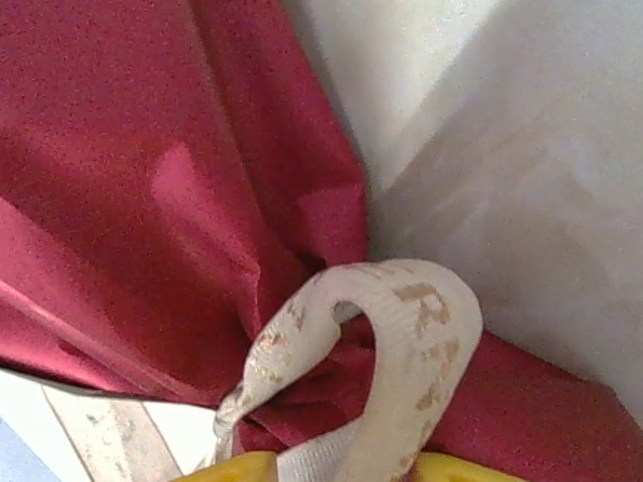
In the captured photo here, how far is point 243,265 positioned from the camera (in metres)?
0.105

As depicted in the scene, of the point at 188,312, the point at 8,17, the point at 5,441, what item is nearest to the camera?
the point at 8,17

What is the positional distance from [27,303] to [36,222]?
14 millimetres

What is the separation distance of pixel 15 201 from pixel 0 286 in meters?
0.015

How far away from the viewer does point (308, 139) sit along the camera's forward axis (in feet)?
0.403

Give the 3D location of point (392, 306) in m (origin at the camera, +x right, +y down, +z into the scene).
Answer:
(0.010, 0.009, 0.080)

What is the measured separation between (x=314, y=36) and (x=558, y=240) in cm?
6.4

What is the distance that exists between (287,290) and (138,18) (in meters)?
0.054

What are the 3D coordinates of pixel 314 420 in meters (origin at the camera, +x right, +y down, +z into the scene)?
(-0.001, 0.033, 0.105)

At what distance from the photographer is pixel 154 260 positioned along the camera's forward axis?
0.098 metres

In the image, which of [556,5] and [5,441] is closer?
[556,5]

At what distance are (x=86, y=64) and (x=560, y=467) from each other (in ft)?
0.324

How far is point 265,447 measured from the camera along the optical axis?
0.357ft

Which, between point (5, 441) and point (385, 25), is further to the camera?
point (5, 441)

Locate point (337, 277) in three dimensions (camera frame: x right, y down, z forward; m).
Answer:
(0.003, 0.006, 0.089)

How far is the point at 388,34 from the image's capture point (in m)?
0.110

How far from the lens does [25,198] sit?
0.274 ft

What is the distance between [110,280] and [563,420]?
8.6 centimetres

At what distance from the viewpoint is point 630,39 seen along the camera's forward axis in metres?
0.086

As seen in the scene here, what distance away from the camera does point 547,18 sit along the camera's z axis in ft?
0.300

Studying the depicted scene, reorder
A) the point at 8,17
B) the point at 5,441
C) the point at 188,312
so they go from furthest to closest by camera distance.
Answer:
the point at 5,441, the point at 188,312, the point at 8,17

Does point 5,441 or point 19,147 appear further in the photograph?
point 5,441

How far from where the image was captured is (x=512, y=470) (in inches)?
3.64
